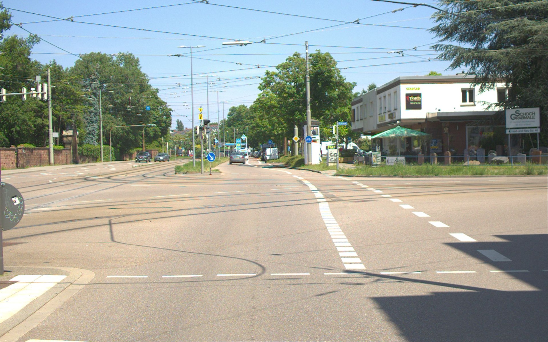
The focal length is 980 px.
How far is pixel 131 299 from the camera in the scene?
10.2m

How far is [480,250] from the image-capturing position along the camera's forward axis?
14530mm

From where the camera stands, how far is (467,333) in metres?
8.32

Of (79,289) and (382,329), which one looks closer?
(382,329)

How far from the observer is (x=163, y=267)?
12890 mm

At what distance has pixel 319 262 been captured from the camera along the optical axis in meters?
13.2

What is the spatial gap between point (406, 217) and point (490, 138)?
4959 centimetres

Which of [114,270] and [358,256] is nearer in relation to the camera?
[114,270]

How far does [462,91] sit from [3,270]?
222 ft

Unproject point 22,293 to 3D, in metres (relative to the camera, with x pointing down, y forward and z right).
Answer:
(1.35, 10.57, -2.70)

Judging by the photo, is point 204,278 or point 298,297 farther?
point 204,278

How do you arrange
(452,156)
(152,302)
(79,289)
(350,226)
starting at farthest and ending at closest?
(452,156), (350,226), (79,289), (152,302)

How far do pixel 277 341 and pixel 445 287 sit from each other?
3427 mm

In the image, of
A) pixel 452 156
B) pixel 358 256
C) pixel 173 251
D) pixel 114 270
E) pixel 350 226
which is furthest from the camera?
pixel 452 156

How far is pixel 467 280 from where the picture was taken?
11376 mm

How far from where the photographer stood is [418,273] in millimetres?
12077

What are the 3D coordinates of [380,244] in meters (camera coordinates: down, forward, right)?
(1.21, 15.45, 1.71)

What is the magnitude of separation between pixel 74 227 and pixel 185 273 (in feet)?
26.0

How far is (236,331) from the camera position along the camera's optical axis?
840cm

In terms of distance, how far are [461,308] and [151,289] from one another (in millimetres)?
3452

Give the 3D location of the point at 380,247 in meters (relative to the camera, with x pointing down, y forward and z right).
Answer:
(1.23, 15.02, 1.67)

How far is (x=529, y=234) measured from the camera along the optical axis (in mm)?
16942

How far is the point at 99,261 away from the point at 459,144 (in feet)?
193
